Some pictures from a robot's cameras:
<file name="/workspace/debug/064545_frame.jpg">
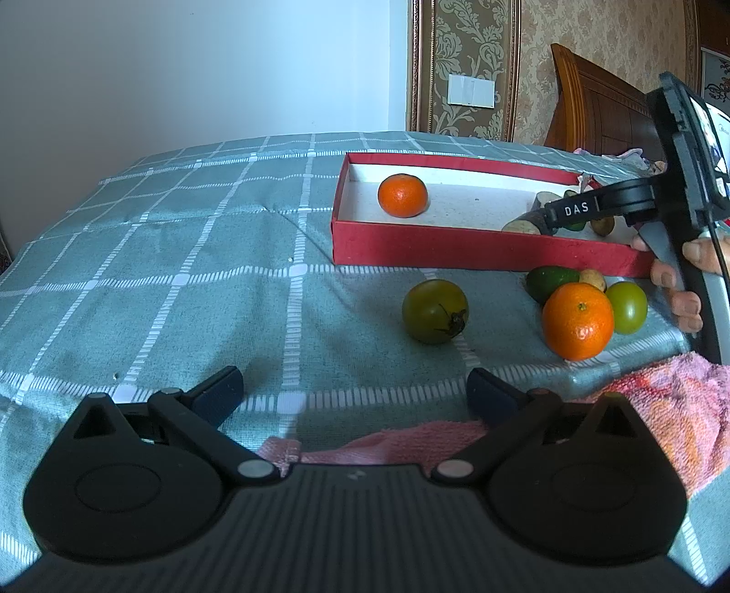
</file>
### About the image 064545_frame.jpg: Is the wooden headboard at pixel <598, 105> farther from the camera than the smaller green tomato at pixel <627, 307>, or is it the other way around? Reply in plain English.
Between the wooden headboard at pixel <598, 105> and the smaller green tomato at pixel <627, 307>, the one lying at greater depth is the wooden headboard.

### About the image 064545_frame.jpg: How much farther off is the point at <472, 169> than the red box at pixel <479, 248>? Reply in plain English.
Taking the red box at pixel <479, 248> as the reference, the point at <472, 169> is farther away by 149 millimetres.

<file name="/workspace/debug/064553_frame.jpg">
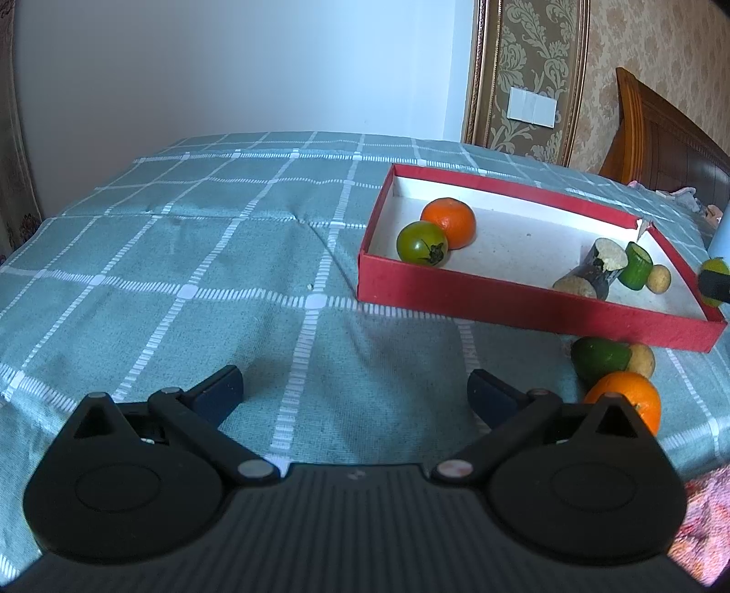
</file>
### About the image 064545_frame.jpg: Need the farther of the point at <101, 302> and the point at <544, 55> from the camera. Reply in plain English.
As for the point at <101, 302> and the point at <544, 55>, the farther away is the point at <544, 55>.

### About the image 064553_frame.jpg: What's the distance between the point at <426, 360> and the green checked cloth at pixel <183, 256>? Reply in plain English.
Between the point at <426, 360> and the green checked cloth at pixel <183, 256>, the distance is 197 millimetres.

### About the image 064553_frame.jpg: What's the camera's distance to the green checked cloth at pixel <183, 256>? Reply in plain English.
The estimated depth of the green checked cloth at pixel <183, 256> from the camera is 243 millimetres.

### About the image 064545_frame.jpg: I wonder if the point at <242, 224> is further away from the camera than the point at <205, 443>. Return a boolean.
True

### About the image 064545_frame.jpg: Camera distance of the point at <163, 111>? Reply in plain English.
The depth of the point at <163, 111> is 685 millimetres.

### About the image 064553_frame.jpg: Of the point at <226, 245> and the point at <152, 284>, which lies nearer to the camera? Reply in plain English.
Depth-wise, of the point at <226, 245> and the point at <152, 284>, the nearer is the point at <152, 284>.

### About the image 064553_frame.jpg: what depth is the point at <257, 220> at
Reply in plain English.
In camera coordinates, the point at <257, 220> has a depth of 292 millimetres.

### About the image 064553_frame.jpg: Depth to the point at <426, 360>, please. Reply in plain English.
The point at <426, 360> lies at roughly 175 millimetres from the camera.

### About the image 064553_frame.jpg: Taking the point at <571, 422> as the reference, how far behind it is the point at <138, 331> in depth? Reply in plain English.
The extra depth of the point at <138, 331> over the point at <571, 422> is 96 millimetres.

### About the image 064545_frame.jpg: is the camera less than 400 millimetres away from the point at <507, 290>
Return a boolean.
True

